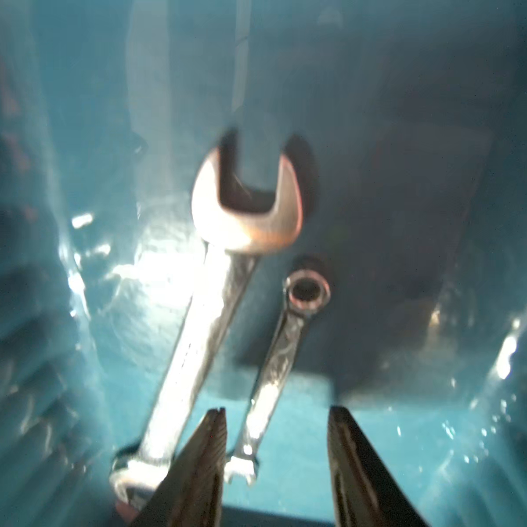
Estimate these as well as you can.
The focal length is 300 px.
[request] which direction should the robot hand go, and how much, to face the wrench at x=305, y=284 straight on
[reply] 0.8 centimeters right and 4.5 centimeters up.
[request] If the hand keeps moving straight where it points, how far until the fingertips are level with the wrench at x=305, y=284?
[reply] ~0.9 centimeters.
